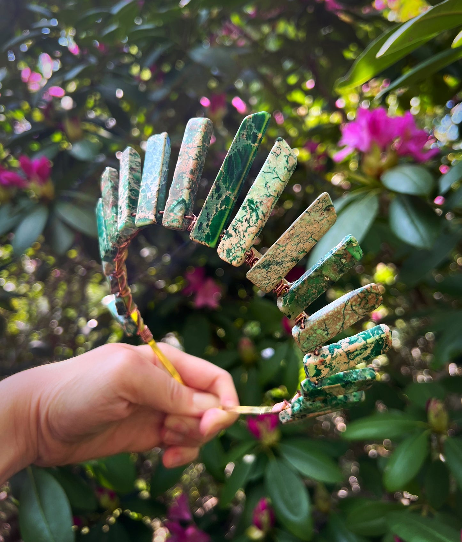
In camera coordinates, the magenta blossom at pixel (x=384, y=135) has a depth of 24.2 inches.
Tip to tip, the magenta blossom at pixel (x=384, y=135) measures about 4.5 inches.
